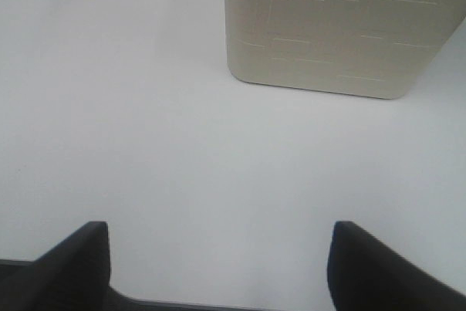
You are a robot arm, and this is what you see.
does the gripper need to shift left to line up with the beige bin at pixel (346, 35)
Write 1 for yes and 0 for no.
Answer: 0
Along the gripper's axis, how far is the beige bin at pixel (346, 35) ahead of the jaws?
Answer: 27.3 centimetres
